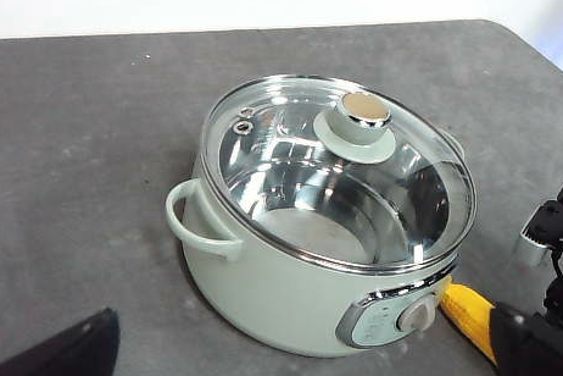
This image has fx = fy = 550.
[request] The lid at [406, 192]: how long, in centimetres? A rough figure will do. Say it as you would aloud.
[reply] Twenty-three centimetres.
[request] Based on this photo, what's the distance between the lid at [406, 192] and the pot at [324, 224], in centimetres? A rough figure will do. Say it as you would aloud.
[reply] Ten centimetres.
